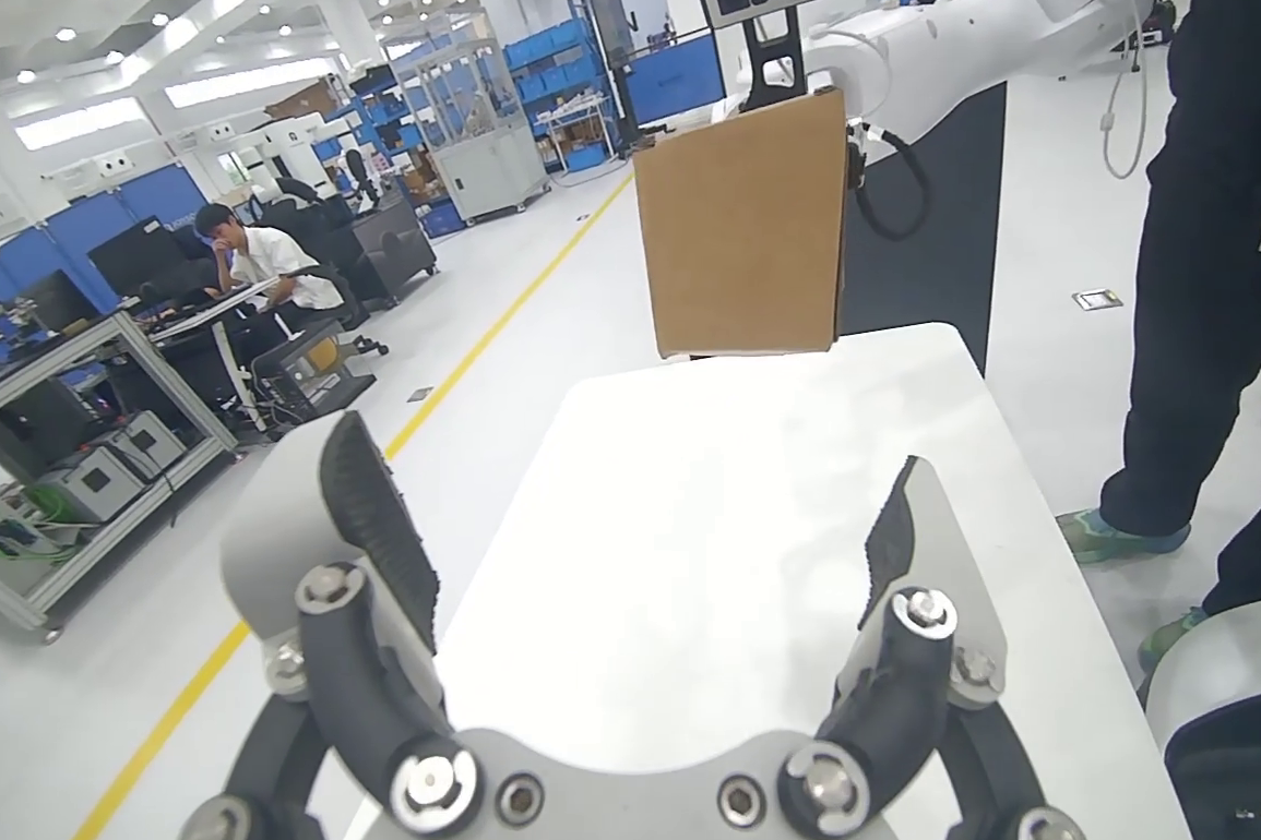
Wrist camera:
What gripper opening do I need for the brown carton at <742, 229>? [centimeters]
7.7 cm.
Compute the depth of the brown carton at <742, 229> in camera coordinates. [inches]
7.9 in.
